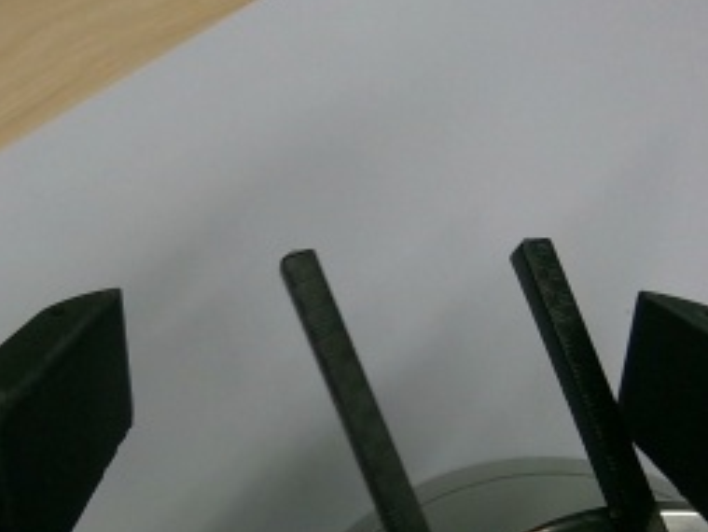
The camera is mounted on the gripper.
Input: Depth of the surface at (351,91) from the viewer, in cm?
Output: About 19.0 cm from the camera.
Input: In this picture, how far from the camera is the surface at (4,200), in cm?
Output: Looks like 16.0 cm.
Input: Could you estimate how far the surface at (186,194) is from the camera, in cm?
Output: Depth: 16.8 cm.
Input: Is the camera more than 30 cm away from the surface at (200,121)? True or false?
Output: False
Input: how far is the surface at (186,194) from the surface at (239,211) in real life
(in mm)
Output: The distance is about 16 mm.
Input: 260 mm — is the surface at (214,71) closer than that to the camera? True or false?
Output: True
